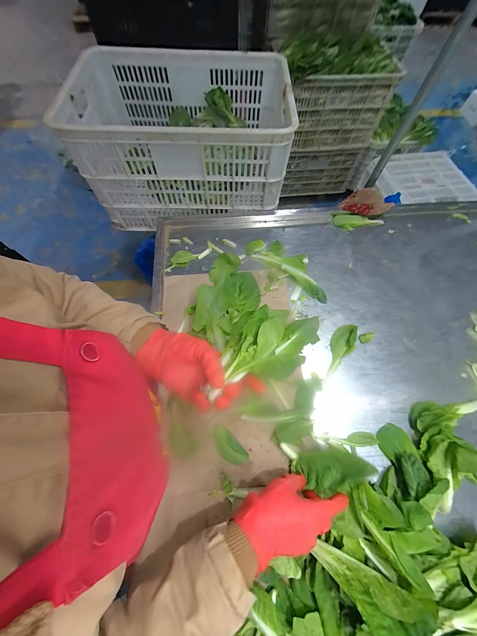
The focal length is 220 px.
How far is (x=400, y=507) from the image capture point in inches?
13.63

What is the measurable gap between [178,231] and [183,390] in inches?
17.90

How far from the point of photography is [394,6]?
1187 millimetres

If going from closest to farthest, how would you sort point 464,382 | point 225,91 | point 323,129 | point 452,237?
point 464,382 → point 452,237 → point 225,91 → point 323,129

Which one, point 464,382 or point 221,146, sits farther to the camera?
point 221,146

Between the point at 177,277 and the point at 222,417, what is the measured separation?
32.6 cm

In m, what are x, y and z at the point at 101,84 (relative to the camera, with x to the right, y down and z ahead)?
(-0.411, -0.704, 0.668)

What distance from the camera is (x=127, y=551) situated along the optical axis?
0.17 m

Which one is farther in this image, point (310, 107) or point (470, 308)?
point (310, 107)

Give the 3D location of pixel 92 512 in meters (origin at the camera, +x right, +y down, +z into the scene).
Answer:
(-0.106, 0.141, 0.161)

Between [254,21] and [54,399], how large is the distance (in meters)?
2.03

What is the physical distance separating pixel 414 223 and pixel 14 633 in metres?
0.87

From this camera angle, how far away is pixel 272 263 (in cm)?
54.8

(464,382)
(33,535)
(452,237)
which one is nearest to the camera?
(33,535)

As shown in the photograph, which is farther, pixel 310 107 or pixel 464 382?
pixel 310 107

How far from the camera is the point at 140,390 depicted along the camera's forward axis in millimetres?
252

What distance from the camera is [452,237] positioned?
585 millimetres

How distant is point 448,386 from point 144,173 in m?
0.89

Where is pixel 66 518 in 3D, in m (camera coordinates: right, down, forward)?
(-0.113, 0.132, 0.146)

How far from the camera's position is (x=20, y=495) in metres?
0.14

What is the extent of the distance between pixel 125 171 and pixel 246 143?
0.34m

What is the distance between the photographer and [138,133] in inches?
20.50

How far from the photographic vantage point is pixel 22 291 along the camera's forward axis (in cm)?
19.2
